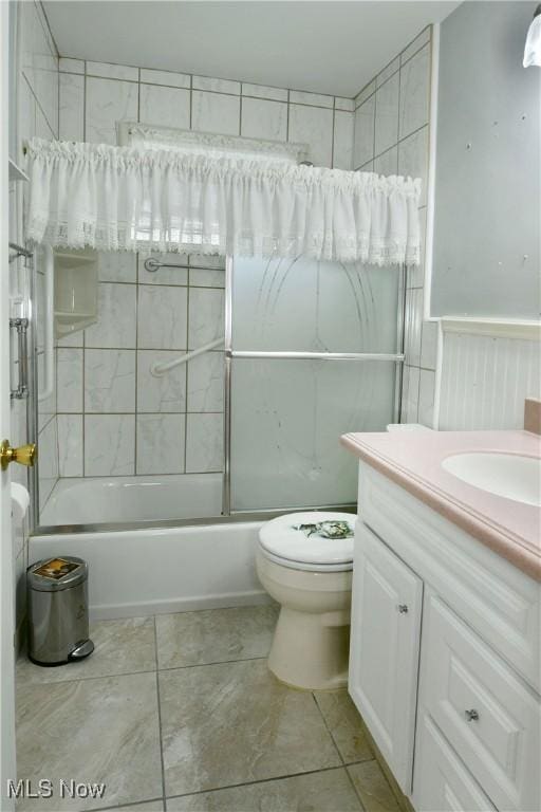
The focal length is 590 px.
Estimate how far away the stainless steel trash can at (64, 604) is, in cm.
198.8
